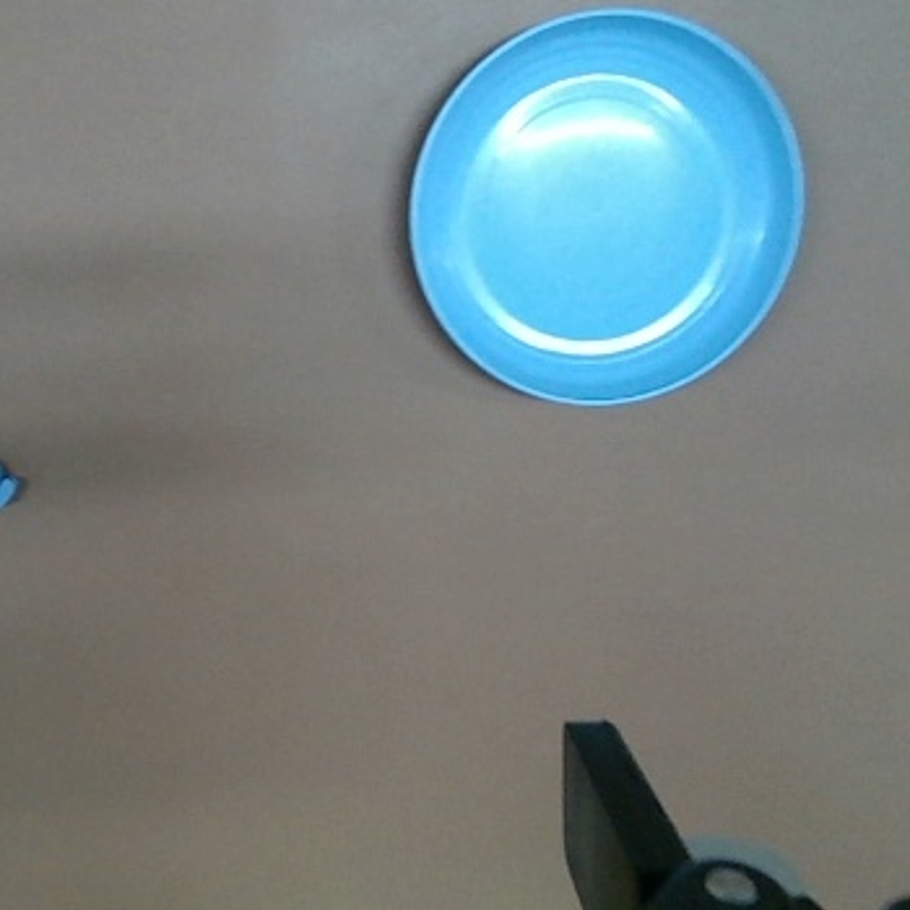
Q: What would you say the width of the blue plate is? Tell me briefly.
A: Somewhere near 0.197 meters.
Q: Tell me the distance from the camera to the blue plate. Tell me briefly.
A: The blue plate sits about 0.515 meters away.
